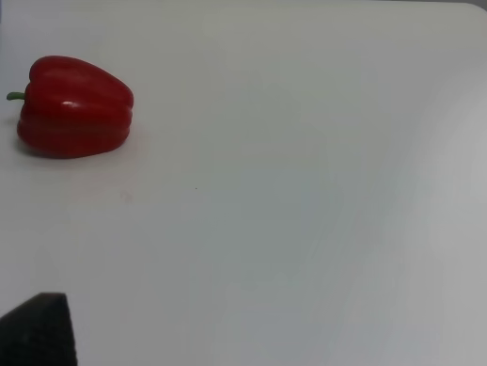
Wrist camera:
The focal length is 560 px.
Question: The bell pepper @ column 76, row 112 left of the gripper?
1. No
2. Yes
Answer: 2.

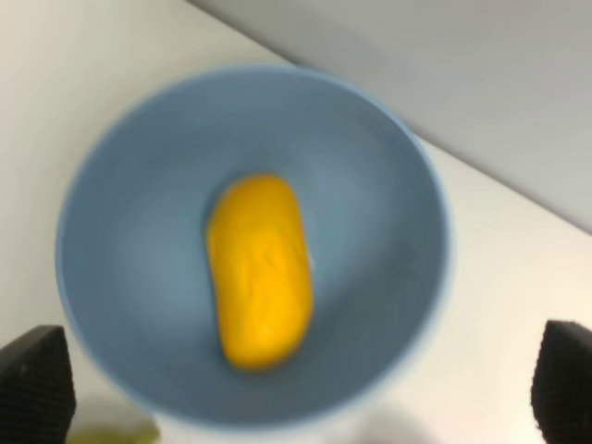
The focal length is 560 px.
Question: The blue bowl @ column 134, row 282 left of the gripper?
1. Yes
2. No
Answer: 1.

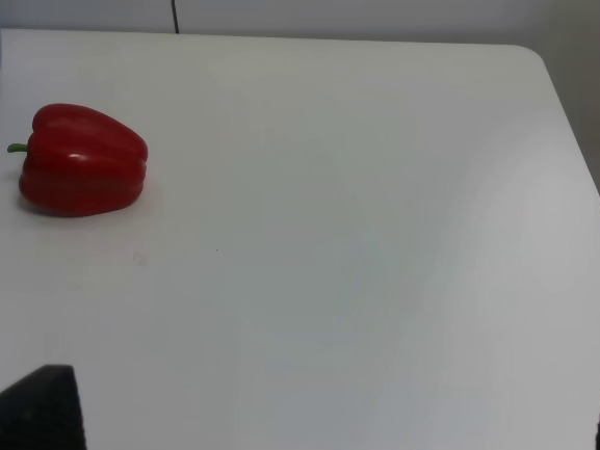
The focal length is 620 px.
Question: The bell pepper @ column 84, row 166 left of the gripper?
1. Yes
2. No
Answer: 1.

